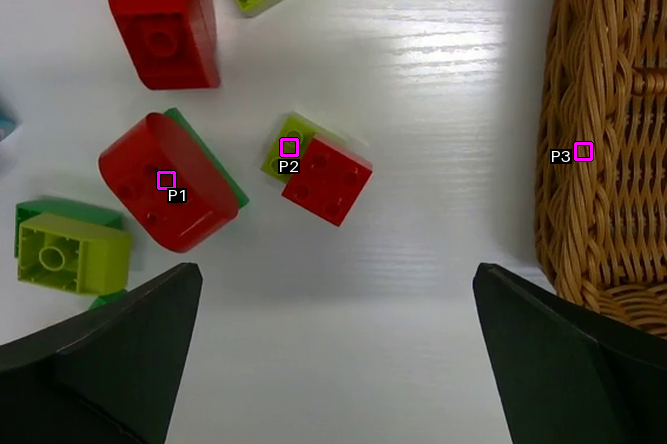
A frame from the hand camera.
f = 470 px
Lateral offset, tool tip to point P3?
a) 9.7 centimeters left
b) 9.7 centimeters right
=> b) 9.7 centimeters right
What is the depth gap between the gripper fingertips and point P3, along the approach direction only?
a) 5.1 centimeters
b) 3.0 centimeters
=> a) 5.1 centimeters
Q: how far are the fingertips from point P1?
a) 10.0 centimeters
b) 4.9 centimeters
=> a) 10.0 centimeters
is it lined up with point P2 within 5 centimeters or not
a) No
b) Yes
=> b) Yes
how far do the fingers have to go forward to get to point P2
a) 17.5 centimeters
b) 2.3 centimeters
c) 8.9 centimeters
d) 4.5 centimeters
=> c) 8.9 centimeters
